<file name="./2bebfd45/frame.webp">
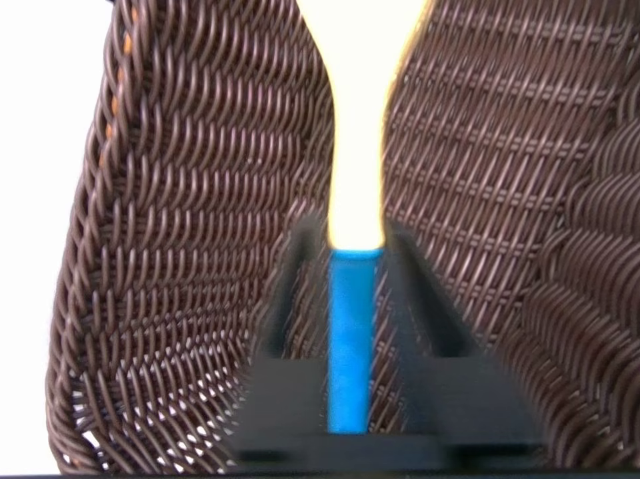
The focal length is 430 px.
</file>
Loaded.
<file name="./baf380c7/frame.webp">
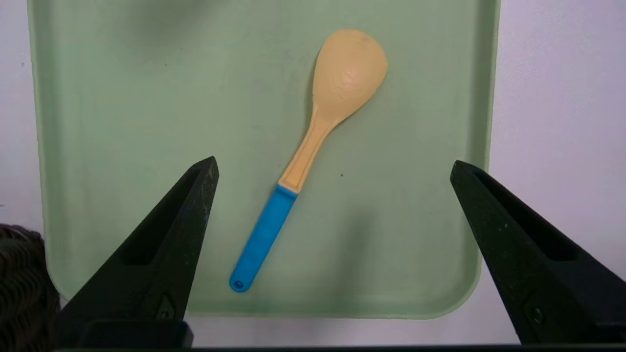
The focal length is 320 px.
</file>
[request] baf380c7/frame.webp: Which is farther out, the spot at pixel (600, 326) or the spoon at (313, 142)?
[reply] the spoon at (313, 142)
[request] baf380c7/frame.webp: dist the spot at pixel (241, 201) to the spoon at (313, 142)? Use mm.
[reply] around 60 millimeters
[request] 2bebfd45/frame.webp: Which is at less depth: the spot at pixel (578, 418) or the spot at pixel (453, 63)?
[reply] the spot at pixel (578, 418)
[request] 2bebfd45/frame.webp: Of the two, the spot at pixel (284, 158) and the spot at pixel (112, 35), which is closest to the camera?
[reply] the spot at pixel (112, 35)
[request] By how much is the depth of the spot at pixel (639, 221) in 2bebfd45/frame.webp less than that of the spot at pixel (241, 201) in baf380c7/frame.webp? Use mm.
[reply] 80 millimeters
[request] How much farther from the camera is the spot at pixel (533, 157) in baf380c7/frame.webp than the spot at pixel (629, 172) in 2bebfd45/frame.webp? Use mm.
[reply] 58 millimeters
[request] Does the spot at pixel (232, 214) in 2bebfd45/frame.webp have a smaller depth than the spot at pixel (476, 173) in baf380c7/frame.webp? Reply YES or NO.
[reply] NO
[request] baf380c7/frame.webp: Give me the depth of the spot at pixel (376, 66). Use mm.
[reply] around 190 millimeters
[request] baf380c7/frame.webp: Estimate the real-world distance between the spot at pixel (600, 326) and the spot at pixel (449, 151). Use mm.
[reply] around 148 millimeters
